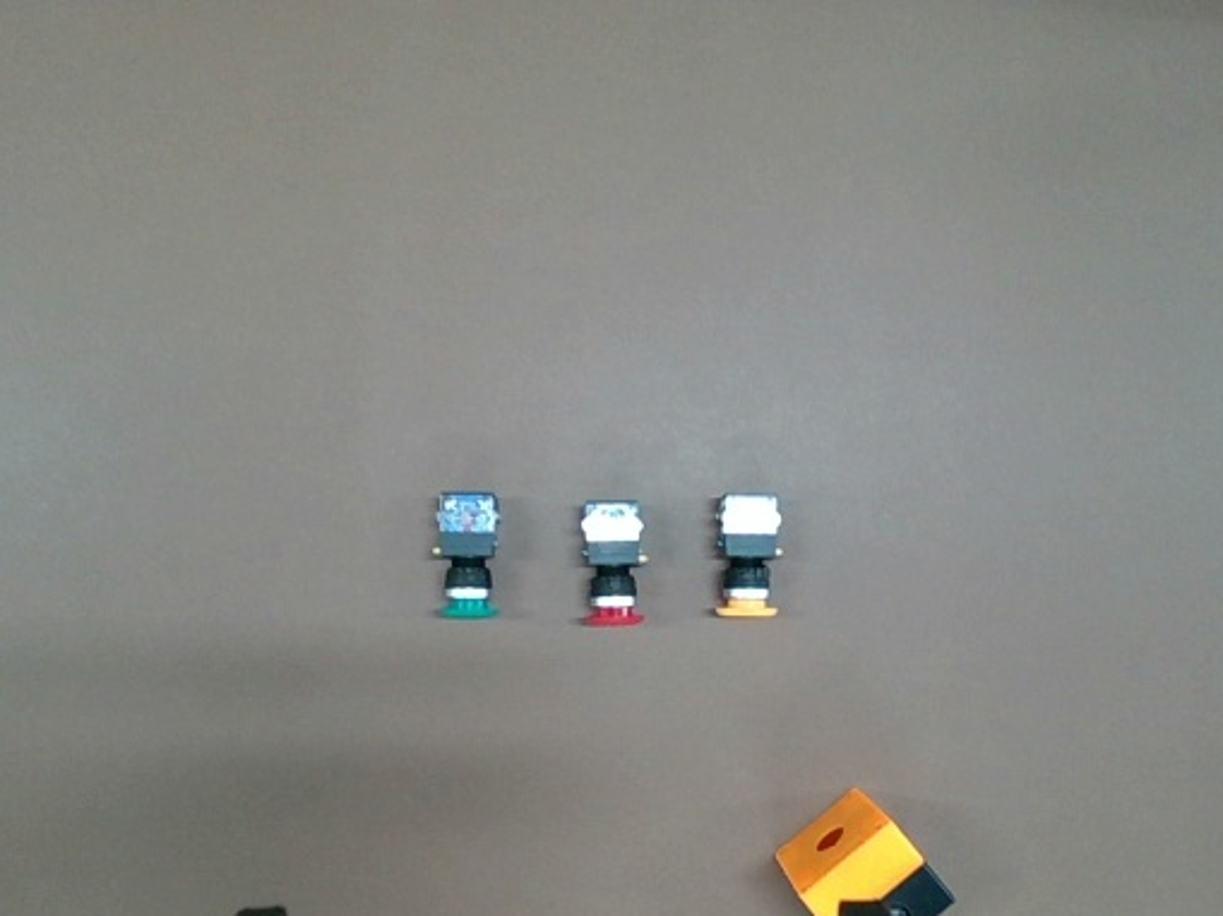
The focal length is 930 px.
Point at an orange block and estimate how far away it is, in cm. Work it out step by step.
Position in the image: (851, 854)
Edge pixels: (802, 898), (893, 822)
Size in the image = √((893 − 802)² + (898 − 822)²) = 119 px
True size ≈ 7.0 cm
Distance from the camera = focal length × true size / size in the image = 930 × 7.0 / 119 = 54.7 cm
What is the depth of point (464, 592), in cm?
57.6
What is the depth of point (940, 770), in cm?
62.3
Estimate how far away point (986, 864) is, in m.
0.628
